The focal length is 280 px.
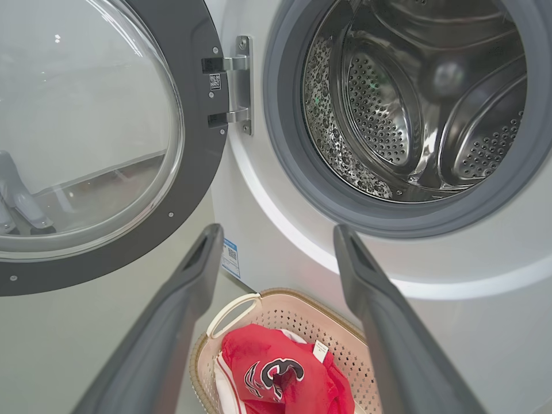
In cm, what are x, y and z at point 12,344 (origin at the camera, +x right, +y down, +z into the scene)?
(-49.5, 26.0, 49.2)

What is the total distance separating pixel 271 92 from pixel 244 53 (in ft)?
0.208

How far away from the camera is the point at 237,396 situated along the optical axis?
1.241 ft

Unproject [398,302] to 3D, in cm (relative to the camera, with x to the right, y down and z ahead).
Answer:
(3.0, 2.4, 7.0)

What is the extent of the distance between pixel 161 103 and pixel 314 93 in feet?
1.190

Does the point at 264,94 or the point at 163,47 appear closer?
the point at 163,47

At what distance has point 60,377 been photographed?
45.4cm

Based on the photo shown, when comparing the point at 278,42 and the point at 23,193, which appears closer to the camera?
the point at 23,193

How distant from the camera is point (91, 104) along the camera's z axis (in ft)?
0.872

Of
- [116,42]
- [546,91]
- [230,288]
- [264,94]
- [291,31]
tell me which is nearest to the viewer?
[546,91]

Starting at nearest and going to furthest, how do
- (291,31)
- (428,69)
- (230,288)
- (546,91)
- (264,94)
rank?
(546,91)
(291,31)
(264,94)
(428,69)
(230,288)

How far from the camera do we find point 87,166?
28.7cm

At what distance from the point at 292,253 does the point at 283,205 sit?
7.9 cm

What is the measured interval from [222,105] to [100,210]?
0.653 ft

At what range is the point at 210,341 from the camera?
0.395 m

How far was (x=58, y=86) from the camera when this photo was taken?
243 mm

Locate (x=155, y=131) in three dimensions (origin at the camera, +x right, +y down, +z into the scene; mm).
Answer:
(-141, -88, 323)

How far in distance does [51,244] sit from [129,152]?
13.2cm

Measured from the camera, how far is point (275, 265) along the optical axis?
0.499 metres

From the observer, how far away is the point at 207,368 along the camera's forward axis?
0.385m

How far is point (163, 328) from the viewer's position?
0.060 metres

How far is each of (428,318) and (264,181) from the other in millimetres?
287

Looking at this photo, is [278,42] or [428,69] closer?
[278,42]
